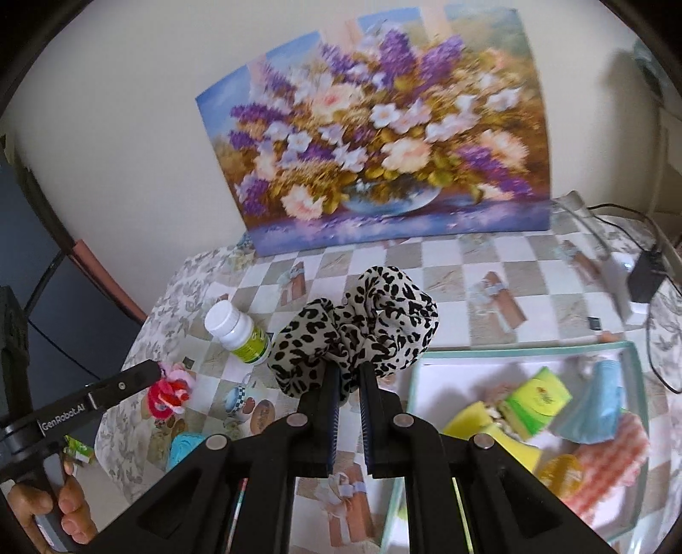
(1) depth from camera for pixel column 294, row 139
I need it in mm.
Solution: 379
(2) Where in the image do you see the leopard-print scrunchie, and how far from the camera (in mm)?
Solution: column 356, row 324, 134 millimeters
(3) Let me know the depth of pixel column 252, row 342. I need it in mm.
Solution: 350
